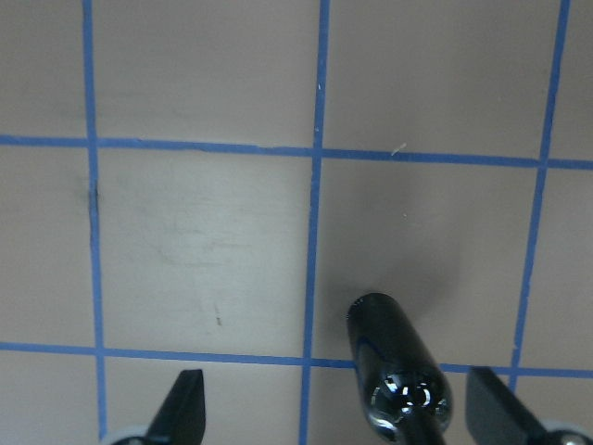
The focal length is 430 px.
how much farther is the spot at pixel (226, 414) compared to the spot at pixel (274, 34)
1) 5.0 centimetres
2) 7.2 centimetres
3) 3.5 centimetres
2
